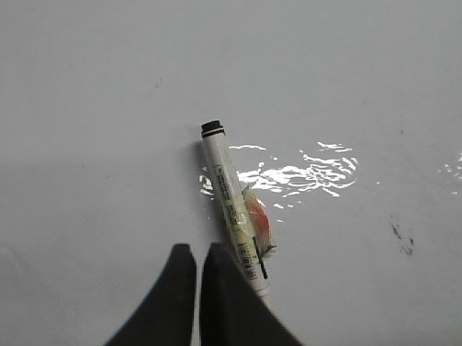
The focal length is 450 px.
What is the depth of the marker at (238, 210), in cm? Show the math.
Real size ~ 1.6 cm
Edge pixels: (224, 215), (247, 208)
Size in pixels = sqrt((247 - 224)**2 + (215 - 208)**2) = 24 px
Depth = focal length * real size / size in pixels = 450 * 1.6 / 24 = 30.0 cm
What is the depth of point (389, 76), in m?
0.335
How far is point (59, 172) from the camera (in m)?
0.310
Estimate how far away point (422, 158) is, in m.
0.331
